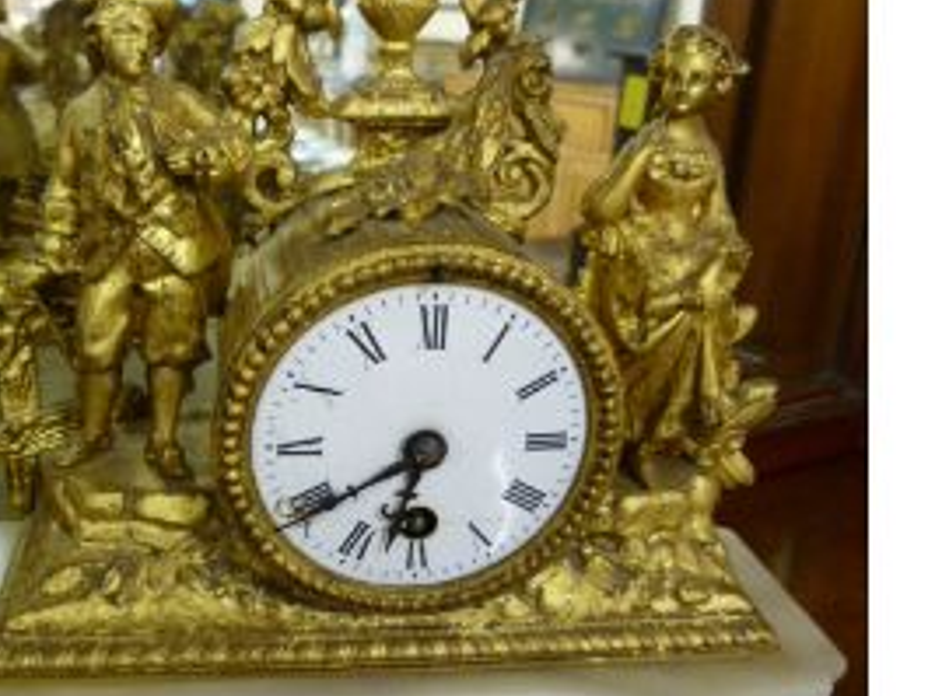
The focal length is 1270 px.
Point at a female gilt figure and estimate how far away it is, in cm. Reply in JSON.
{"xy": [677, 271], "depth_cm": 33.9}
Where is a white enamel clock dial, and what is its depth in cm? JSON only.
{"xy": [390, 424], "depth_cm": 32.4}
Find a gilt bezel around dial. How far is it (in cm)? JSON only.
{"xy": [365, 288], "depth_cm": 30.7}
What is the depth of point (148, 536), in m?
0.34
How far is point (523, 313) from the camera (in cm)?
31.6
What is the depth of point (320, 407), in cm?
31.9
